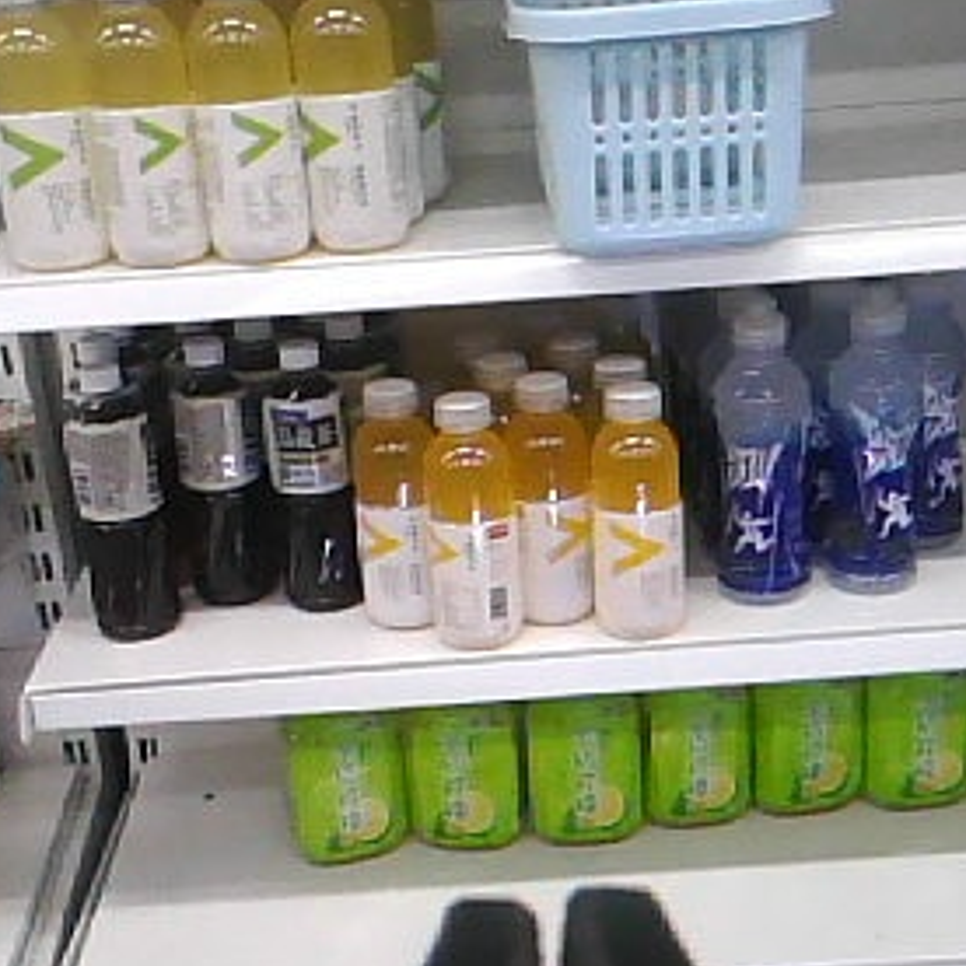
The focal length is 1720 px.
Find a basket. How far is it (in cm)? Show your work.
Pixel: (670, 64)
Edges: (535, 81), (803, 58)
Size in pixels = sqrt((803 - 535)^2 + (81 - 58)^2) = 269 px
Actual size: about 16.4 cm
Distance from the camera = focal length * actual size / size in pixels = 1720 * 16.4 / 269 = 104.9 cm
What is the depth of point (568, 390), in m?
1.275
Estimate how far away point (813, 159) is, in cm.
134.9
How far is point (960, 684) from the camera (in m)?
1.450
